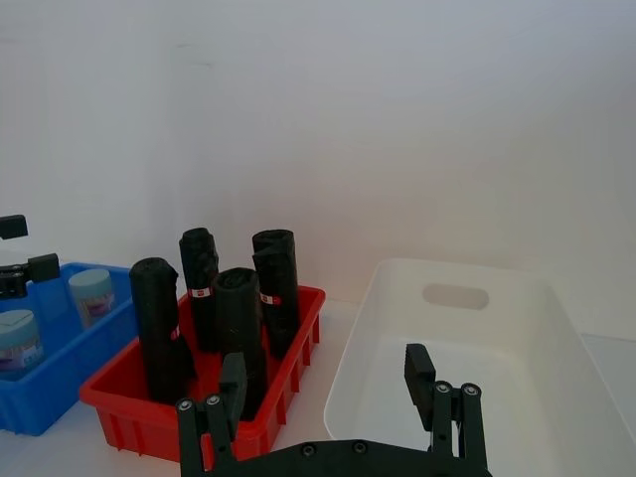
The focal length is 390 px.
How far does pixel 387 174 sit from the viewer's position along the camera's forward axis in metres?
0.530

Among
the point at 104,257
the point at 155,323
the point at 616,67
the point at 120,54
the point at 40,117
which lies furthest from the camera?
the point at 104,257

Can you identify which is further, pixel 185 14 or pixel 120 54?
pixel 120 54

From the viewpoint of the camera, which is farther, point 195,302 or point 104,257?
point 104,257

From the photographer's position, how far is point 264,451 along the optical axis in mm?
344

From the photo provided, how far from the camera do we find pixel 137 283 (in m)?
0.359

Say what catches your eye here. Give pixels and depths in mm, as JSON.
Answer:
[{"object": "blue box", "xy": [40, 407], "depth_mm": 383}]

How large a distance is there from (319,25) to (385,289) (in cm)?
34.1

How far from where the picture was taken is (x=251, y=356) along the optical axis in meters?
0.364

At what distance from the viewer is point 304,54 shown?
0.504 m

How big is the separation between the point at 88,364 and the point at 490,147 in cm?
53.7

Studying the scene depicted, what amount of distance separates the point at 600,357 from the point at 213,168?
23.27 inches

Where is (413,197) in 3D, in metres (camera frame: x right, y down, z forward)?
(0.132, -0.057, 0.532)

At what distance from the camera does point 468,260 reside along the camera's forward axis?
543mm

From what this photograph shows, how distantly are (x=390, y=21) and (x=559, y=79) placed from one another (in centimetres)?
20.4

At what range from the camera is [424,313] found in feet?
1.645

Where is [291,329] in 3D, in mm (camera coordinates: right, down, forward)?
(-29, 108, 467)

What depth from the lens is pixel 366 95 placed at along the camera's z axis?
19.72 inches
